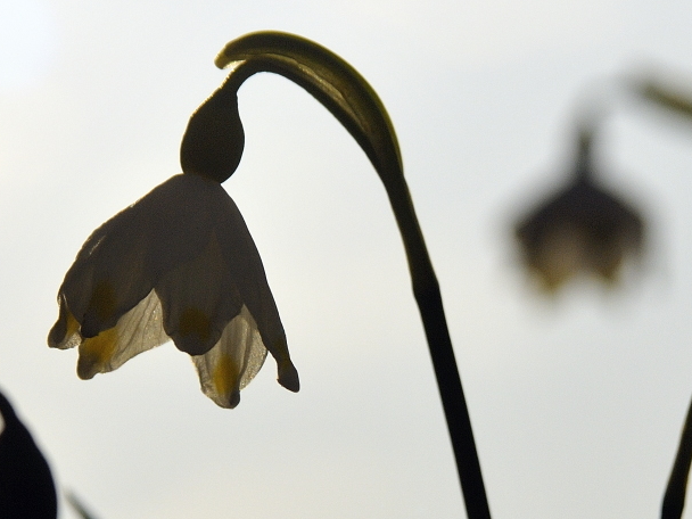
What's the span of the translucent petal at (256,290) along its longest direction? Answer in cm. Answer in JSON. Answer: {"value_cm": 2.0}
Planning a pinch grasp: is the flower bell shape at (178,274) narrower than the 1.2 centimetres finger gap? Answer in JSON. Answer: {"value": false}
